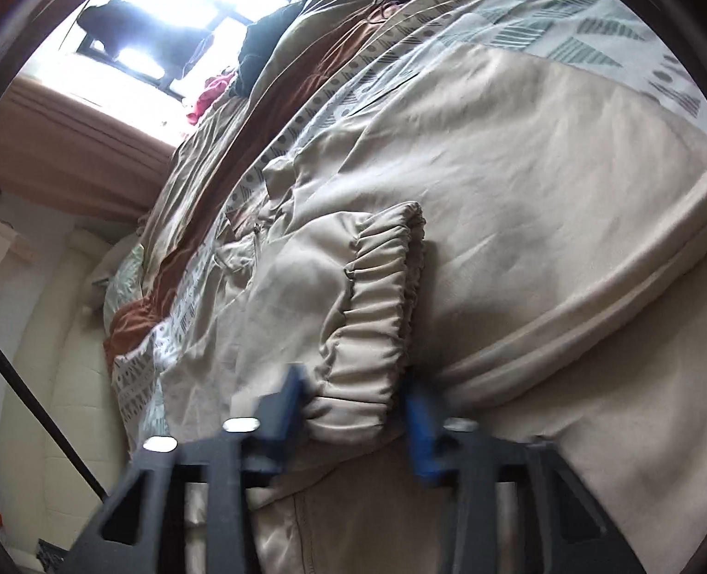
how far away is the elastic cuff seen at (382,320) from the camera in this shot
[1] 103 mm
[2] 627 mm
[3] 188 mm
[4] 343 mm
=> [1] 103 mm
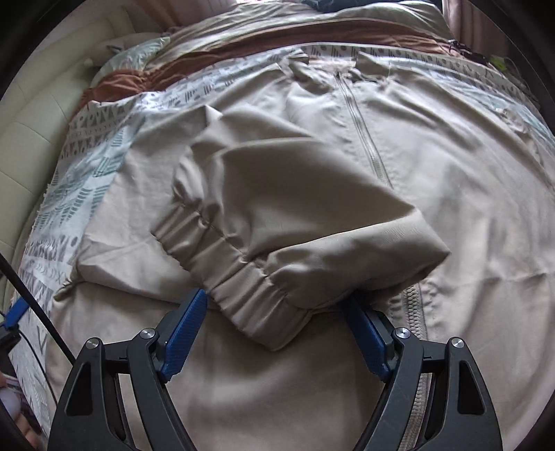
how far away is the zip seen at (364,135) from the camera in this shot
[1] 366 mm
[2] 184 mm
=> [2] 184 mm
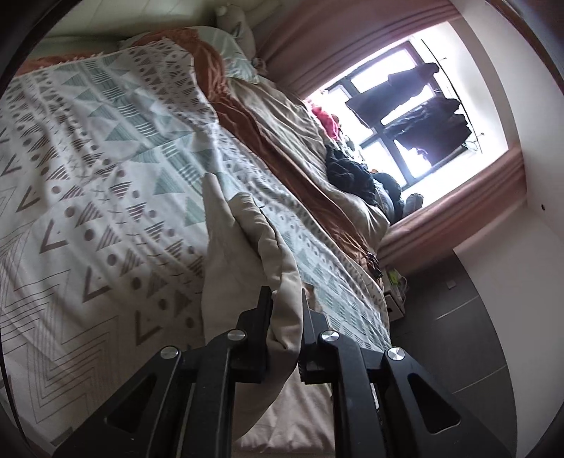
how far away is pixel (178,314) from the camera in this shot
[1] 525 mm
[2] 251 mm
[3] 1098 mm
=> [2] 251 mm
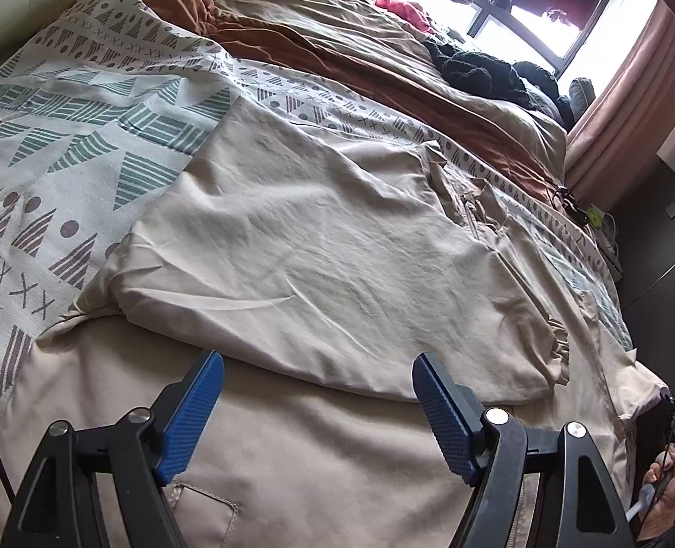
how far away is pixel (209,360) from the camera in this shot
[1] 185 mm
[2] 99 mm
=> [2] 99 mm
